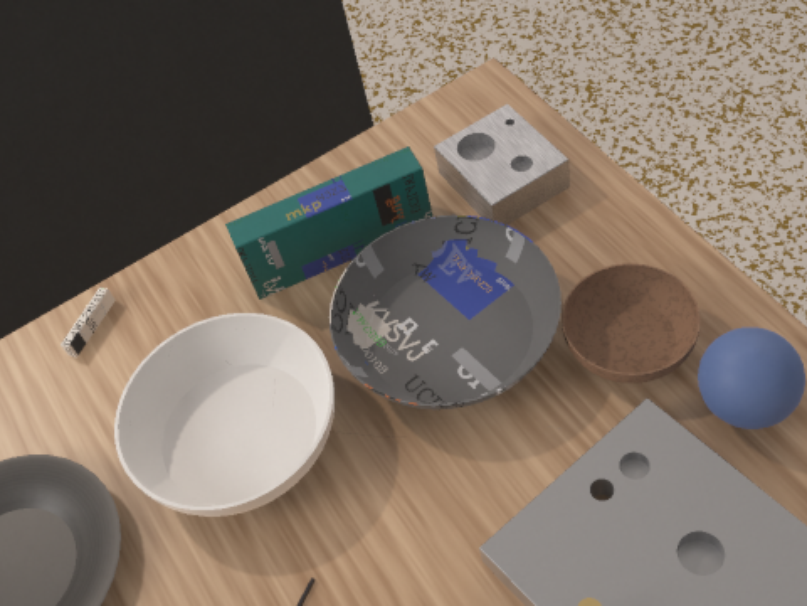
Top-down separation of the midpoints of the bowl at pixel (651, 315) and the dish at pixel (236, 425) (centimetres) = 25
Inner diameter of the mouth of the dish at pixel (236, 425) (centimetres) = 13
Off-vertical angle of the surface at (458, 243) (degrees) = 37
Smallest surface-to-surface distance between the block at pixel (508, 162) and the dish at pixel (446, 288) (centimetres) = 2
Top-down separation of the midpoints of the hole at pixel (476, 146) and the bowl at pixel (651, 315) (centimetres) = 18
